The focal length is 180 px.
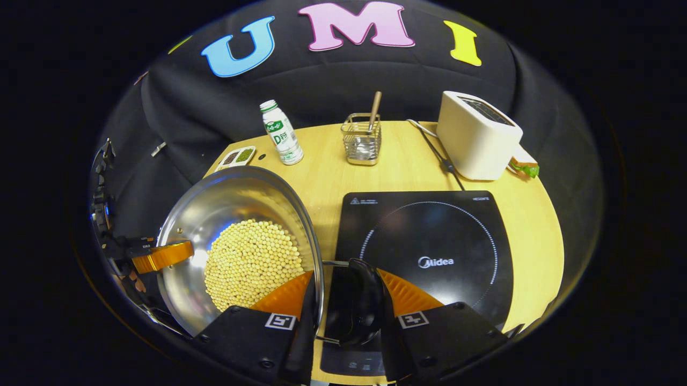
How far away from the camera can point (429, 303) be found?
0.073 m

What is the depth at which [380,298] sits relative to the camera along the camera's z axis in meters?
0.088

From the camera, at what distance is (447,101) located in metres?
0.296

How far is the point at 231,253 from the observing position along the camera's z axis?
0.189 m

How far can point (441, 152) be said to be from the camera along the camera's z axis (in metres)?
0.388

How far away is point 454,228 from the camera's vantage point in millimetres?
213

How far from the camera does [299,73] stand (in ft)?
1.531

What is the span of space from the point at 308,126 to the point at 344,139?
0.405m

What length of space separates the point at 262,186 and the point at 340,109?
1.902ft

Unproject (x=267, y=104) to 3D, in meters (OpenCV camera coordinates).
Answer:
(-0.174, -0.239, 0.310)

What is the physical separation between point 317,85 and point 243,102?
0.330m

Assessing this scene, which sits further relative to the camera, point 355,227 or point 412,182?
point 412,182

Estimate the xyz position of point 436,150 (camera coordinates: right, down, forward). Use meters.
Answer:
(0.235, -0.136, 0.384)

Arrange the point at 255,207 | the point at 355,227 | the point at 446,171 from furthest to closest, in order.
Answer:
the point at 446,171, the point at 355,227, the point at 255,207

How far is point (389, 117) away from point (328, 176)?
1.435 ft

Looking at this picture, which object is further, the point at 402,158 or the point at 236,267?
the point at 402,158

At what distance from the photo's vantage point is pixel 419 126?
1.520ft

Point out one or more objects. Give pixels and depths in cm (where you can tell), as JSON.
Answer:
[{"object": "pot", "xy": [236, 236], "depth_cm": 20.3}, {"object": "white toaster", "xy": [475, 142], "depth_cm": 23.8}, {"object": "induction cooktop", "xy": [429, 252], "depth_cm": 20.1}, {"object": "white bottle", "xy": [282, 139], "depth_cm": 38.4}, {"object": "wire basket", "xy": [362, 140]}]
